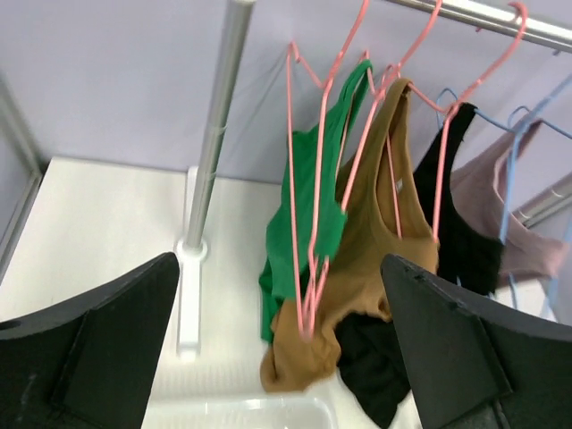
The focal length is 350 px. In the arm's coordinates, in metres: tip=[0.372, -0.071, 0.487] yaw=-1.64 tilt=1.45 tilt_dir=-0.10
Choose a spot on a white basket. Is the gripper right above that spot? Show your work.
White basket: at (298, 411)
Where the gripper would land: (203, 393)
Error right in the picture ≈ 0.123 m
Error up in the picture ≈ -0.029 m
Picture right, in the arm's axes = (cos(yaw), sin(yaw)) = (cos(-1.64), sin(-1.64)) = (-0.069, -0.998)
Picture up, in the arm's axes = (-sin(yaw), cos(yaw)) = (0.998, -0.069)
Move = error right * picture right + error up * picture up = 0.123 * (-0.069, -0.998) + (-0.029) * (0.998, -0.069) = (-0.037, -0.121) m
Target = tip + move = (0.372, -0.071) + (-0.037, -0.121) = (0.335, -0.192) m
Length of the move = sqrt((-0.037)^2 + (-0.121)^2) = 0.127 m
Lined up (within 0.02 m)? 0.127 >= 0.02, so no
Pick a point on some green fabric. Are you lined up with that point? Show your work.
Green fabric: at (277, 277)
Where the gripper would land: (203, 393)
Error right in the picture ≈ 0.081 m
Error up in the picture ≈ 0.148 m
Picture right, in the arm's axes = (cos(yaw), sin(yaw)) = (cos(-1.64), sin(-1.64)) = (-0.069, -0.998)
Picture up, in the arm's axes = (-sin(yaw), cos(yaw)) = (0.998, -0.069)
Move = error right * picture right + error up * picture up = 0.081 * (-0.069, -0.998) + 0.148 * (0.998, -0.069) = (0.142, -0.091) m
Target = tip + move = (0.372, -0.071) + (0.142, -0.091) = (0.514, -0.162) m
Length of the move = sqrt(0.142^2 + (-0.091)^2) = 0.169 m
Lined up (within 0.02 m)? 0.169 >= 0.02, so no
